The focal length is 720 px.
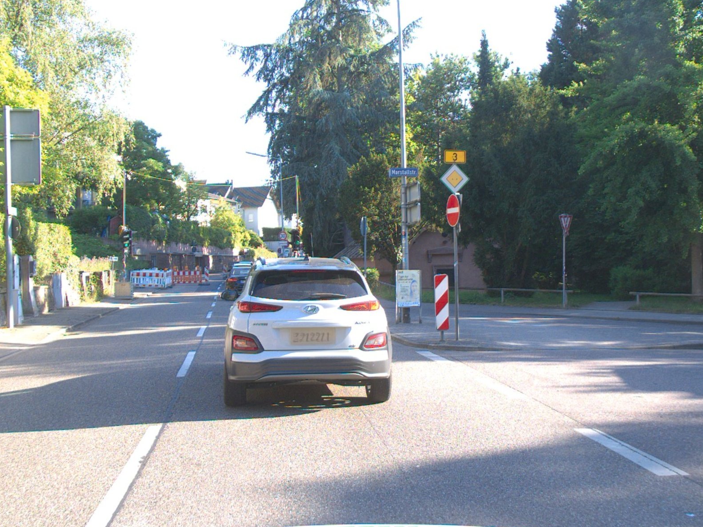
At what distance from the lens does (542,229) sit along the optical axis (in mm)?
26551

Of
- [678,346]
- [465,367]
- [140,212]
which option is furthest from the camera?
[140,212]

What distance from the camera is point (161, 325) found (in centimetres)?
1970

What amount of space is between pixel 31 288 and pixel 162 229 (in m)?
51.1

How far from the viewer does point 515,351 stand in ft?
41.9

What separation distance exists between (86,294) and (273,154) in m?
31.0

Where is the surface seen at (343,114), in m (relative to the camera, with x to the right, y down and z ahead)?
(-0.57, -9.99, 50.64)

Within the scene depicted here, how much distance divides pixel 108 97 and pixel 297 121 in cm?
3118

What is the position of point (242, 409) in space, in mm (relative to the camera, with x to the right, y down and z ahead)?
(-1087, 1392, 7222)

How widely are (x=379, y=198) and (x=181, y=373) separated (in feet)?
80.3

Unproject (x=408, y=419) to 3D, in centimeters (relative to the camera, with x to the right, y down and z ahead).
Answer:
(56, 146, 708)

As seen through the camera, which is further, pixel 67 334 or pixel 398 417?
pixel 67 334

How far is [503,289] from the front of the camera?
27361 mm

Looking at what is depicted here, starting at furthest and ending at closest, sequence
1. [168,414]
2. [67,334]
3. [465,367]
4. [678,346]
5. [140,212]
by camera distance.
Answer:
[140,212]
[67,334]
[678,346]
[465,367]
[168,414]

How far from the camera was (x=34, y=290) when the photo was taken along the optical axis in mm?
23191

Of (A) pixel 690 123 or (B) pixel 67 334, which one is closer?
(B) pixel 67 334

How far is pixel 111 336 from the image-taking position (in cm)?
1711

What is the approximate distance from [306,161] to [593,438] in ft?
167

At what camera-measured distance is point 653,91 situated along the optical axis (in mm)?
23775

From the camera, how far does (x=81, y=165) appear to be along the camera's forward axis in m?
25.2

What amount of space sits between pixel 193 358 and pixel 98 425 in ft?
15.7

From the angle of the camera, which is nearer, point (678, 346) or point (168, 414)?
point (168, 414)

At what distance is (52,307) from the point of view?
25151 mm
